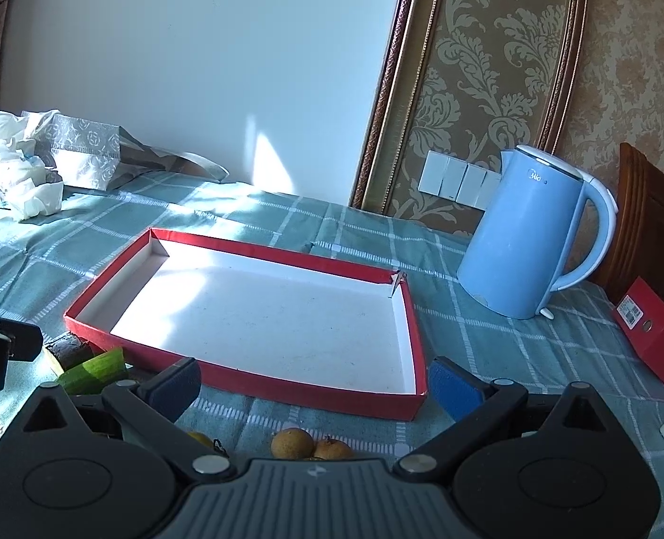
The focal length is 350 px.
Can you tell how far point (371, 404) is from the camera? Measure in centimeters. That's 26.2 centimeters.
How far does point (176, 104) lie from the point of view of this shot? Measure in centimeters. Depth: 73.5 centimeters.
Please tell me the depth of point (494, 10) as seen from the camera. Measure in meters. About 0.517 meters.
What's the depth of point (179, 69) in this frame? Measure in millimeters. The depth is 689 millimeters.
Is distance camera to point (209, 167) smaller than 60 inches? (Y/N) Y
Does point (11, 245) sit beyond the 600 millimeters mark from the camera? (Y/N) N
